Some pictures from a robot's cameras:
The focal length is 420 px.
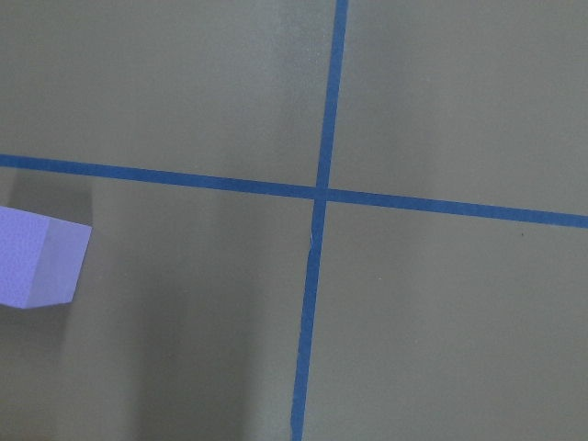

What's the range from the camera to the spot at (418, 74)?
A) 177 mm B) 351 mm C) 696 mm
B
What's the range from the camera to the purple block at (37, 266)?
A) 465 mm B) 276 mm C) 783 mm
B
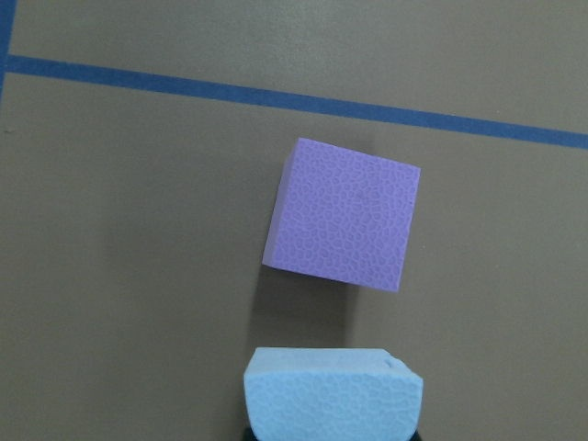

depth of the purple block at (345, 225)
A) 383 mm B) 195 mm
B
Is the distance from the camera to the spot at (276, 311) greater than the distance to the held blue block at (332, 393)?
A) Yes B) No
A
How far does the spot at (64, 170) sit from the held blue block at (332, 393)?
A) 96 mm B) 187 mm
B
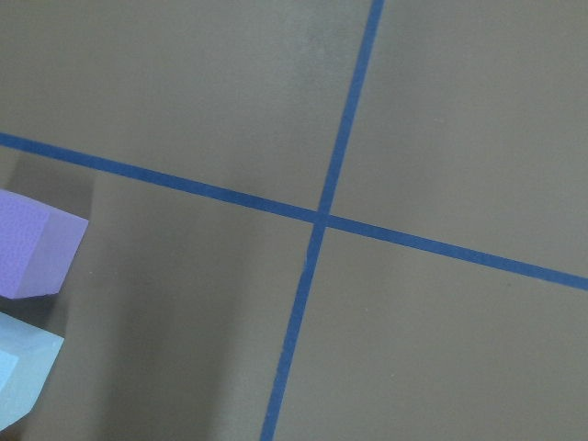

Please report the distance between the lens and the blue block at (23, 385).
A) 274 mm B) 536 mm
A
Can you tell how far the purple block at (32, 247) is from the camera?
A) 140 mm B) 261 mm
B
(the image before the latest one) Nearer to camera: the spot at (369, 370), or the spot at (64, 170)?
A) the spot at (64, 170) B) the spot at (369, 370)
B
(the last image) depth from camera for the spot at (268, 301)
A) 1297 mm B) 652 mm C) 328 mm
C
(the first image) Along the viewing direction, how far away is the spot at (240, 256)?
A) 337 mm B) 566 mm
A
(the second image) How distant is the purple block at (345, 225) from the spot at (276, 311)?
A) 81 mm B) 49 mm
A
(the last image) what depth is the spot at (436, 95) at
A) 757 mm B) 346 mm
B
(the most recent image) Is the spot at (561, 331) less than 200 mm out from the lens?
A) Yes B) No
B
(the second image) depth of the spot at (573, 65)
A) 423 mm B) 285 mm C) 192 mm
B
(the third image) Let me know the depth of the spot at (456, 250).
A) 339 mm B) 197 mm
A
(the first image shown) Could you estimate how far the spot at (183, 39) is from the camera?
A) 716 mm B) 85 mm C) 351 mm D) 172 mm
C
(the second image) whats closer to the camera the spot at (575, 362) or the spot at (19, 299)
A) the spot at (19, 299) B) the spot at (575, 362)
A
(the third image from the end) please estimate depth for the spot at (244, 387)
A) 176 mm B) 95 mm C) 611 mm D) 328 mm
D
